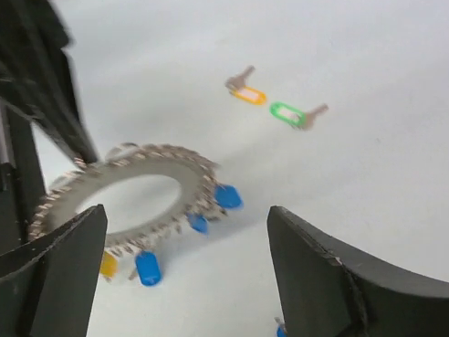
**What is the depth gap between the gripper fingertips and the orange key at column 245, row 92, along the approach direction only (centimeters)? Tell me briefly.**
Looks like 32.0 cm.

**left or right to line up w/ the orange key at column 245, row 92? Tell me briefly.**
The orange key at column 245, row 92? right.

